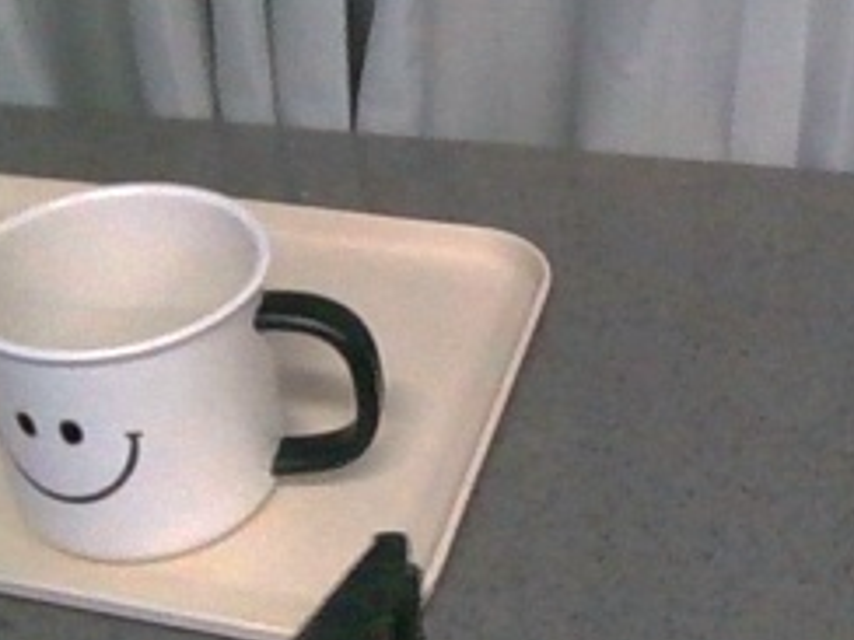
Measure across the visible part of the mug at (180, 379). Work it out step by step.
Real size ≈ 11.6 cm
Edge pixels: (111, 186), (234, 528)
Size in pixels = √((234 - 111)² + (528 - 186)²) = 363 px
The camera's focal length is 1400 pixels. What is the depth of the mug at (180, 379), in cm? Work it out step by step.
Depth = focal length × real size / size in pixels = 1400 × 11.6 / 363 = 44.7 cm
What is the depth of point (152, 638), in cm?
40.6
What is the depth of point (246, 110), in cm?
69.6
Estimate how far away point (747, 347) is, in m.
0.53
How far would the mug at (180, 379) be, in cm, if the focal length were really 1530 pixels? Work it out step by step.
Depth = focal length × real size / size in pixels = 1530 × 11.6 / 363 = 48.9 cm
